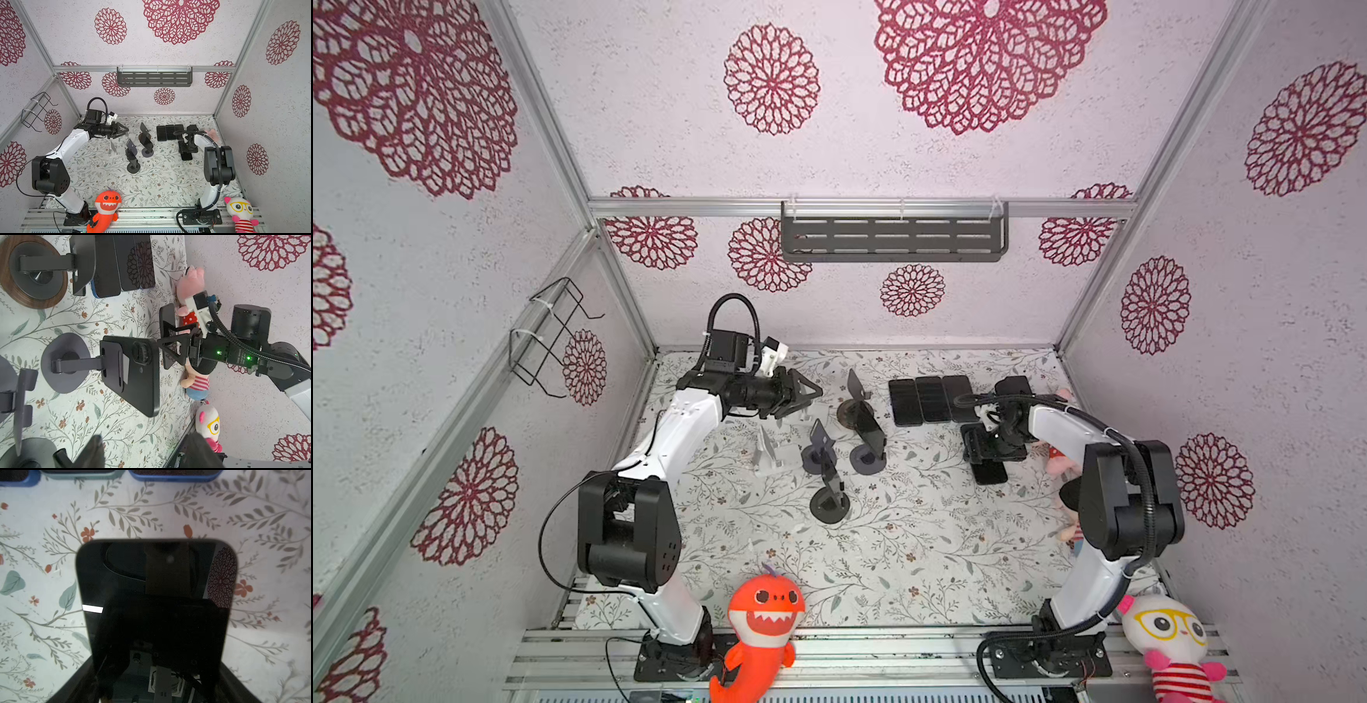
For the fingertips to be even with the grey disc-based stand seen at (x=53, y=382), the arm must advance 167mm.
Seen from the wrist camera, the grey disc-based stand seen at (x=53, y=382) is offset from the fingertips by 135mm to the left.
